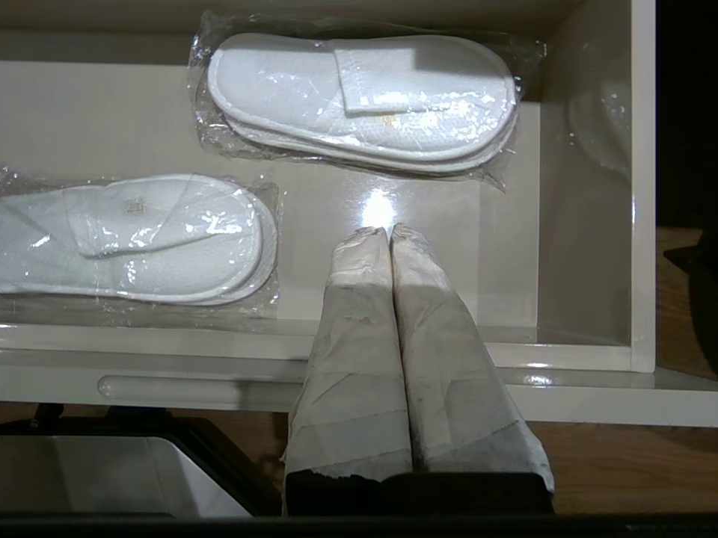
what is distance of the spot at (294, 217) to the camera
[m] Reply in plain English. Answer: About 0.430 metres from the camera.
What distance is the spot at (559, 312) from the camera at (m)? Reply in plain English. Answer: The spot at (559, 312) sits about 0.384 metres away.
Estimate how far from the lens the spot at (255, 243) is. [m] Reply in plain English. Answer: The spot at (255, 243) sits about 0.420 metres away.
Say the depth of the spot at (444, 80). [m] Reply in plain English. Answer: That's 0.398 metres.
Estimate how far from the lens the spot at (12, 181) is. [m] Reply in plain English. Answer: Looks like 0.423 metres.
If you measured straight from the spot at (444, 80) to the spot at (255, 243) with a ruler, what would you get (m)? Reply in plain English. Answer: Just about 0.212 metres.
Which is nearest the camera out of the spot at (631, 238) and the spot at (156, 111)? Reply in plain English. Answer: The spot at (631, 238), it seems.
